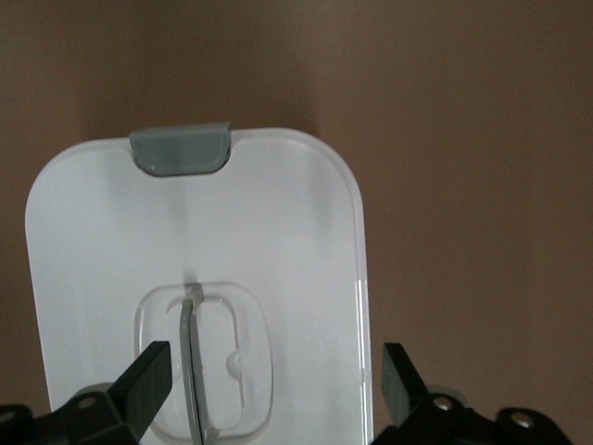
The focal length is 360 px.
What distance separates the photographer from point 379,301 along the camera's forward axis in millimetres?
404

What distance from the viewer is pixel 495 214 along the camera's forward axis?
0.394 m

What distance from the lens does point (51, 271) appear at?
246mm

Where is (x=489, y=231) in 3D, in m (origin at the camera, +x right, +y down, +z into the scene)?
(0.211, 0.005, 0.396)

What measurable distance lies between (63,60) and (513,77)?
1.567 ft

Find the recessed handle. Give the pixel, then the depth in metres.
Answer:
(196, 367), 0.253 metres

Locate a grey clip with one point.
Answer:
(179, 150)

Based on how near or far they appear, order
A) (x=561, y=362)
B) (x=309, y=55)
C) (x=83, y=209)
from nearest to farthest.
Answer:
(x=83, y=209), (x=309, y=55), (x=561, y=362)

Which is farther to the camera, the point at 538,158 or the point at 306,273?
the point at 538,158

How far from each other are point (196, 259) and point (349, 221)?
0.349 ft

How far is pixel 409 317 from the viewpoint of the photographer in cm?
40.6

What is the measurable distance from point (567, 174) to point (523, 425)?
0.395 meters

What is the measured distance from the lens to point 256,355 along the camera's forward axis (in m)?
0.254

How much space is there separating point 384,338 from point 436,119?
0.250 meters

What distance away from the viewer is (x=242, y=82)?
1.244 ft

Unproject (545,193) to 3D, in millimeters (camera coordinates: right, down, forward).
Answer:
(271, -37, 392)

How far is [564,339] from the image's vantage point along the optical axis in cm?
41.0

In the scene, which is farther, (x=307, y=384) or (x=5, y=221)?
(x=5, y=221)

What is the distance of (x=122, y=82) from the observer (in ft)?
1.239
